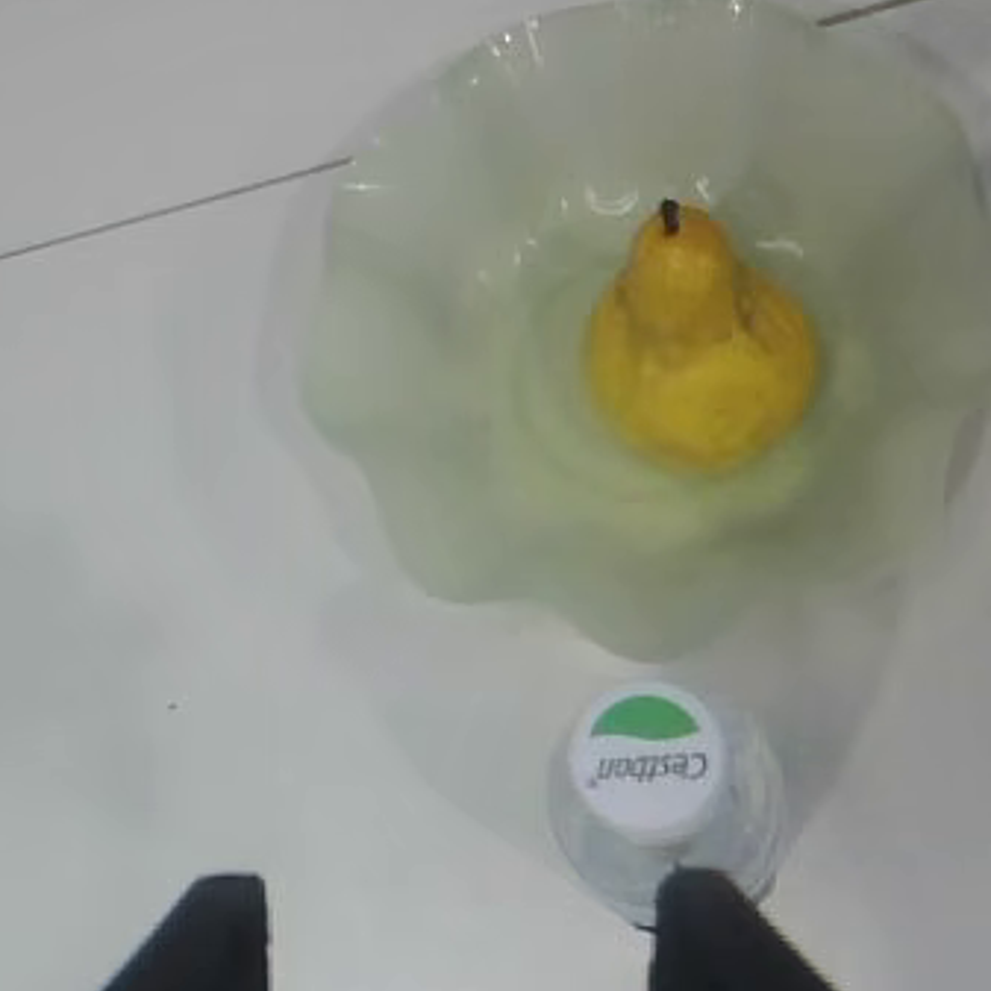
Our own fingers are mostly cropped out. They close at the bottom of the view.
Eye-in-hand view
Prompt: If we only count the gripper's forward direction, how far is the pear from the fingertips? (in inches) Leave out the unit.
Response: 12.7

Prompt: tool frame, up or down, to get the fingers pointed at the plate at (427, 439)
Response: down

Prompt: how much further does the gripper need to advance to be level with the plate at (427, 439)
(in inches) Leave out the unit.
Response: 14.3

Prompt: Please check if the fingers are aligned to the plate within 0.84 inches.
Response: no

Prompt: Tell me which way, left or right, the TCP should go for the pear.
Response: right

